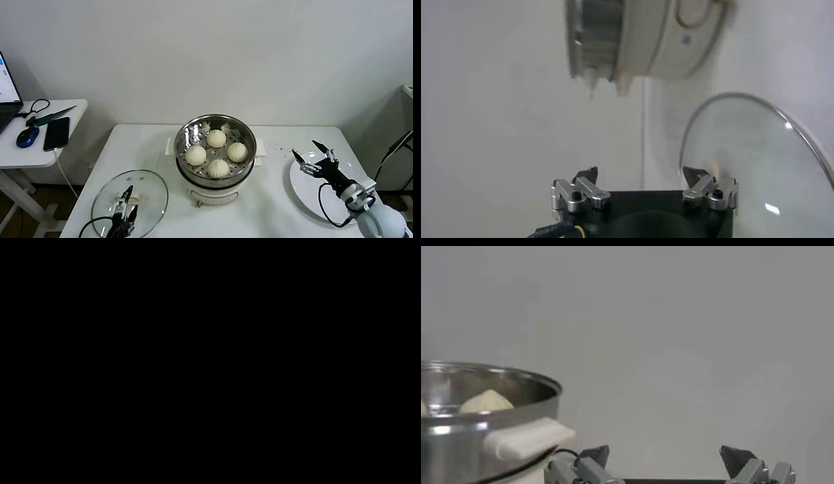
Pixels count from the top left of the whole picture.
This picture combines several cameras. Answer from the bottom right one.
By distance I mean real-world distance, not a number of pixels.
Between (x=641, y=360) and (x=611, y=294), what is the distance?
5.68 inches

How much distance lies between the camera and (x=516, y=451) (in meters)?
0.271

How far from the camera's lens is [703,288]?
512 mm

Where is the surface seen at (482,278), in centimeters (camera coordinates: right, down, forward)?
(-36.1, -21.4, 78.6)

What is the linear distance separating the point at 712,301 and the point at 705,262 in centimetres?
6.8

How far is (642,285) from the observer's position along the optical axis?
0.570m

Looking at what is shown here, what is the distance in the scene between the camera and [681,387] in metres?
0.537

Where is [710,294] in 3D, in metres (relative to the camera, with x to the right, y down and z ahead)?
(0.142, -0.120, 0.507)

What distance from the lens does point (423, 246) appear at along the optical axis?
0.890m

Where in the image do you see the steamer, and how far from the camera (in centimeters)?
[453,440], 26.6 centimeters

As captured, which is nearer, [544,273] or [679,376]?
[679,376]

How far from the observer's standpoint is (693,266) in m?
0.520

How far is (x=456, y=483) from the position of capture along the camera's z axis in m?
0.273

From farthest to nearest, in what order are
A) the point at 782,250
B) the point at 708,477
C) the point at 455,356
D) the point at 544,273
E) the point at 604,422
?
1. the point at 455,356
2. the point at 544,273
3. the point at 604,422
4. the point at 708,477
5. the point at 782,250

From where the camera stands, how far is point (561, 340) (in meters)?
0.673

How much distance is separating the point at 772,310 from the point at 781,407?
154mm

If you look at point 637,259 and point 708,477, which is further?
point 637,259

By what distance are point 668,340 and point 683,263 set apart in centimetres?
13.7
